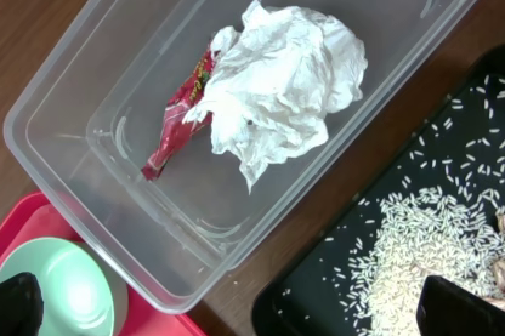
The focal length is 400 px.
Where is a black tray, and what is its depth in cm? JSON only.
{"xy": [304, 330], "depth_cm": 31.3}
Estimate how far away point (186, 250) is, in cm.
33.8
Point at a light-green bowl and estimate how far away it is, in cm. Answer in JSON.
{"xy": [78, 322], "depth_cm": 34.8}
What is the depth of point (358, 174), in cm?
31.1
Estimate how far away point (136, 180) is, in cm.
35.3
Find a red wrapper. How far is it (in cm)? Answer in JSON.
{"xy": [177, 132], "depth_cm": 32.9}
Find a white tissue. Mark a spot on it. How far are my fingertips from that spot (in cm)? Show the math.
Where the fingertips would meet: at (228, 293), depth ≈ 9.5 cm
White tissue: at (285, 79), depth ≈ 29.2 cm
Ahead = object depth - fingertip depth = 29.2 - 9.5 = 19.7 cm
Right of the fingertips ≈ 4.2 cm
Down from the fingertips ≈ -8.7 cm
Distance = √(ahead² + right² + down²) = √(19.7² + 4.2² + (-8.7)²) = 21.9 cm
